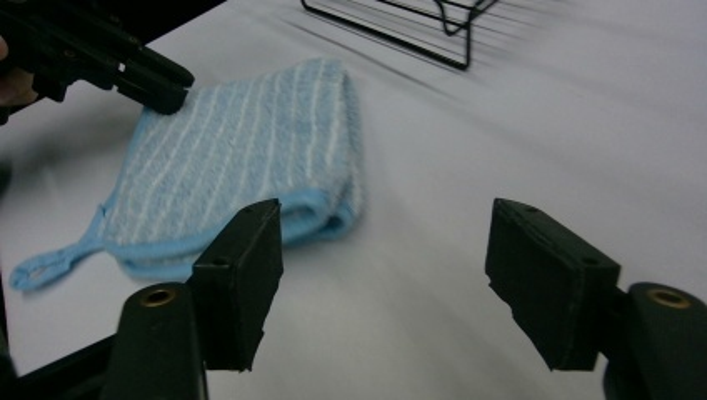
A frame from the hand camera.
- So how far away from us is the point at x=657, y=129 in this picture (centimeters)? Tell me briefly.
- 18.6 centimeters or so.
- the depth at the point at x=82, y=127 (centimeters)? Tell me briefly.
- Maybe 31.0 centimeters.
- which one is more distant the point at x=289, y=267 or the point at x=621, y=62
Tell me briefly.
- The point at x=621, y=62, by depth.
- What's the depth to the point at x=602, y=234 (centimeters)? Answer in a sentence.
- It's 16.0 centimeters away.
- which of the point at x=587, y=309 and the point at x=451, y=107 does the camera see from farther away
Tell me briefly.
- Looks like the point at x=451, y=107.
